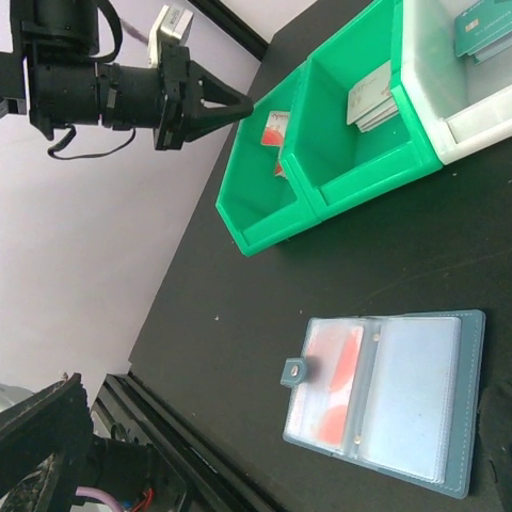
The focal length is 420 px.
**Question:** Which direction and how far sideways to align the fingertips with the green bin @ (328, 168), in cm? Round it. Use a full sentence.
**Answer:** I need to move sideways to line up with the green bin @ (328, 168), and the move is 4 cm to the right.

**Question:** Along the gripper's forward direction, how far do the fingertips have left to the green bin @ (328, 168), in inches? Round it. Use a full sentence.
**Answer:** The approach-axis offset between the TCP and the green bin @ (328, 168) is 13 in.

